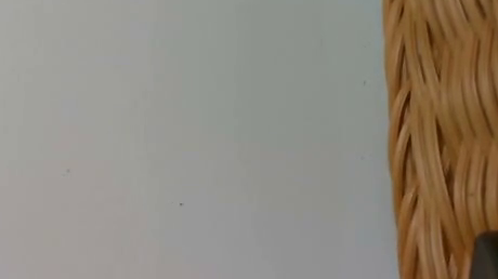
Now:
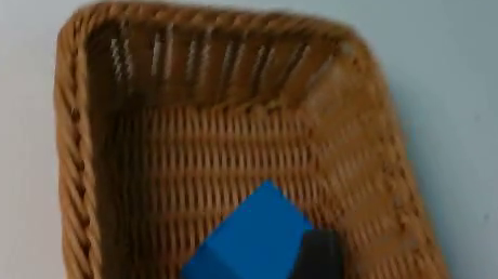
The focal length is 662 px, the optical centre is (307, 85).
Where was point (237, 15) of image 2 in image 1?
out of view
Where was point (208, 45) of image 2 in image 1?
out of view
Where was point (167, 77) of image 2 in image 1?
out of view
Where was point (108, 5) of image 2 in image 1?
out of view
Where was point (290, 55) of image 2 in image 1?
out of view
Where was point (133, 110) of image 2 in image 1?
out of view
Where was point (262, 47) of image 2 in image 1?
out of view
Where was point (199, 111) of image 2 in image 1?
out of view
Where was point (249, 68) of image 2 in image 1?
out of view
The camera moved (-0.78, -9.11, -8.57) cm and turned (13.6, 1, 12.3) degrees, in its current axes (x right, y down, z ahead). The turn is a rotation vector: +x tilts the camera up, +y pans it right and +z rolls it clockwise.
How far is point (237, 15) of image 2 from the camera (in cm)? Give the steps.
Match in image 1: out of view, so can't triangulate
Depth ≈ 40.8 cm
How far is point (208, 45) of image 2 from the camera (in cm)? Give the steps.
Match in image 1: out of view, so can't triangulate
Depth ≈ 41.0 cm
